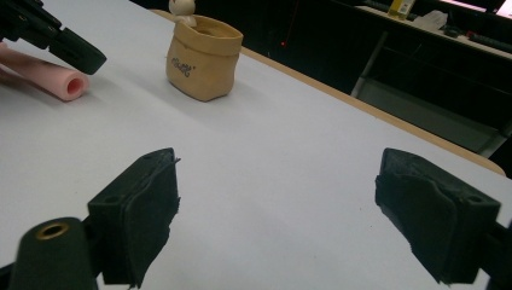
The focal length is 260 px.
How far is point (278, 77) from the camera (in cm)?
43.4
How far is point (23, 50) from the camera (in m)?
0.306
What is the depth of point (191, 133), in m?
0.256
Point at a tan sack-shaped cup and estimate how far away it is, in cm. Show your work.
Pixel: (203, 53)
Opposite edges: (169, 50), (234, 66)
Span in pixels = sqrt((234 - 169)^2 + (66 - 50)^2) = 67 px
True span ≈ 7.5 cm
Depth = focal length * true span / span in pixels = 260 * 7.5 / 67 = 29.1 cm
